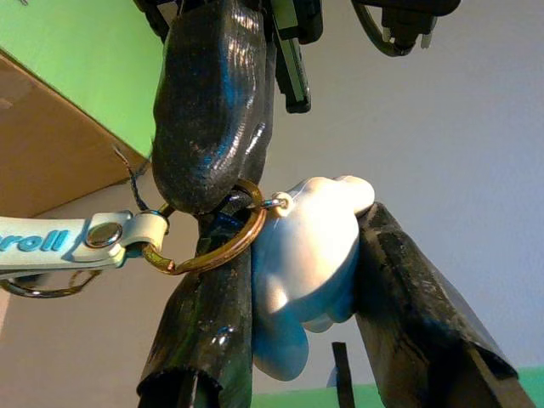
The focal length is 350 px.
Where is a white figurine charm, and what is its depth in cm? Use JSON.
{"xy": [304, 252], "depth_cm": 7.3}
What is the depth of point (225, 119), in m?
0.077
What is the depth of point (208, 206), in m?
0.073
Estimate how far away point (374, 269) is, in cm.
7.0
